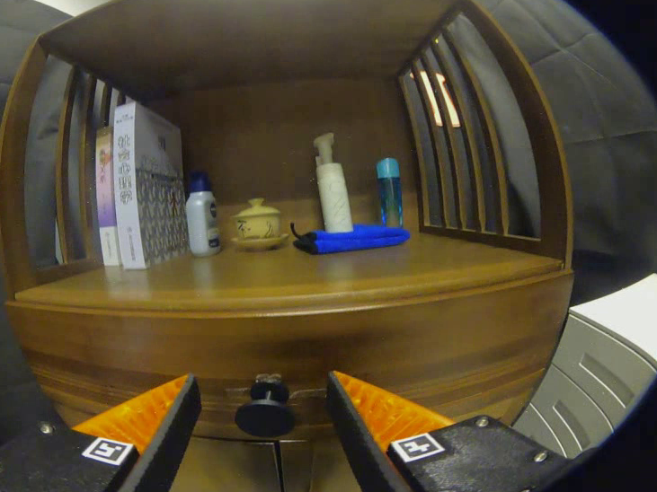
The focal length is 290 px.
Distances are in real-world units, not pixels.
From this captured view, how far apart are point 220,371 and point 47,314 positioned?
16.8 centimetres

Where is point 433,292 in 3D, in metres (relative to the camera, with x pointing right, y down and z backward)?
(0.076, 0.036, -0.197)

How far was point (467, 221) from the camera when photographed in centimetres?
39.4

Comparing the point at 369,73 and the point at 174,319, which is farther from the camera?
the point at 369,73

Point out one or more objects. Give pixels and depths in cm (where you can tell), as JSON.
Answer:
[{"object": "tall white pump bottle", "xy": [332, 187], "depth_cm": 44.1}, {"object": "slim teal bottle", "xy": [389, 192], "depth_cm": 44.4}, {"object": "wooden countertop", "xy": [297, 273], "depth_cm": 25.7}, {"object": "dark blue cap", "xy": [199, 182], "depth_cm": 37.2}, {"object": "round black drawer knob", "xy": [265, 415]}, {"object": "small cream lidded pot", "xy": [258, 224], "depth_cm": 39.3}]

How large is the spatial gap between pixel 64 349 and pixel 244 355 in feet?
0.56

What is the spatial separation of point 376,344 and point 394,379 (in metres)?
0.04

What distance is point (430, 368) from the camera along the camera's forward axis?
0.652 feet

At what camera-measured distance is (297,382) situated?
0.19m

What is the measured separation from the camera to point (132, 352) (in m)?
0.17

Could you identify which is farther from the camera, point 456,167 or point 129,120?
point 456,167

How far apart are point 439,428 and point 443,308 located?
11.9 cm

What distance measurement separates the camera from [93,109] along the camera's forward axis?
28.8 centimetres

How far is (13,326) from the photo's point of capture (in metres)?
0.15

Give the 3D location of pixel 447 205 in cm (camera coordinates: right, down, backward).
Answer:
(19.4, -7.4, -44.3)

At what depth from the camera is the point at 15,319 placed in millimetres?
150

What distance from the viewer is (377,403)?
112mm

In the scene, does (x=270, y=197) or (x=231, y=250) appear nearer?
(x=231, y=250)
